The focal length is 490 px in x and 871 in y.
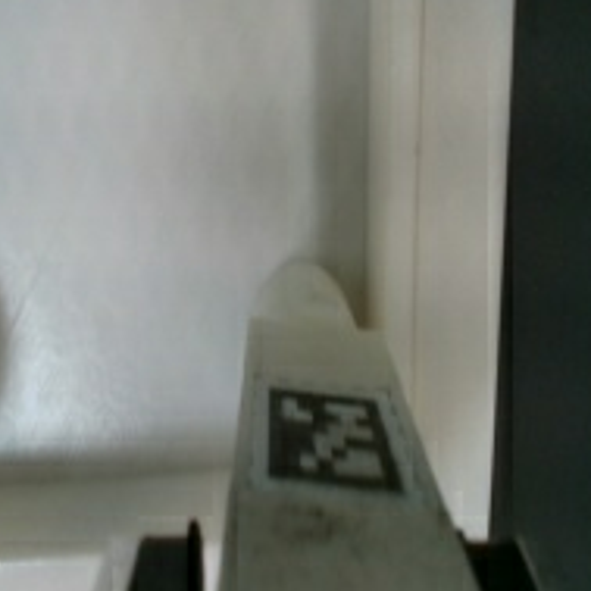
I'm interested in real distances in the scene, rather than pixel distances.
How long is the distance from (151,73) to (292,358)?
65 mm

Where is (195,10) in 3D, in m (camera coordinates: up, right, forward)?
(0.042, -0.026, 0.130)

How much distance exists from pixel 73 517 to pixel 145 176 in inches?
2.19

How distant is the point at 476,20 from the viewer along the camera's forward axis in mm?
110

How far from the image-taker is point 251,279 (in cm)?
14.0

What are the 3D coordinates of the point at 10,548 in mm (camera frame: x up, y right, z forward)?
(-36, -72, 125)

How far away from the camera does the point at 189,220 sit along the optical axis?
137 millimetres

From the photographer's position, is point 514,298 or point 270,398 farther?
point 514,298

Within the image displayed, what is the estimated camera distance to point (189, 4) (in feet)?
0.427

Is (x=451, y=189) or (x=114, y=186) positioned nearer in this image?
(x=451, y=189)

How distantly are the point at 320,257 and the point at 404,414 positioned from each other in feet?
0.192

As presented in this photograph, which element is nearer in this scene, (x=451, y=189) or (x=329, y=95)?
(x=451, y=189)

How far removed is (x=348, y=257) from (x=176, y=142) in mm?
51

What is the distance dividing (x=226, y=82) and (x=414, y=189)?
5.3 cm

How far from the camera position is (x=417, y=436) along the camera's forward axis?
0.079 m

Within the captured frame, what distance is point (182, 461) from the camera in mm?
146

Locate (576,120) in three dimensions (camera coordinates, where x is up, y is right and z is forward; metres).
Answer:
(0.028, 0.080, 0.143)

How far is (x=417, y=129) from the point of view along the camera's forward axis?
0.369 feet

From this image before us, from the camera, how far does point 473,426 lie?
0.403 ft

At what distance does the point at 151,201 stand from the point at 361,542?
0.094 metres

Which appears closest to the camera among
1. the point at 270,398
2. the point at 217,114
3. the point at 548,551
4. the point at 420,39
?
the point at 270,398

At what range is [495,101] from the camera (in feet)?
0.368

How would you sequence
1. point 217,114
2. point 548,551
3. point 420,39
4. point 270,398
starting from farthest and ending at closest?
point 548,551
point 217,114
point 420,39
point 270,398
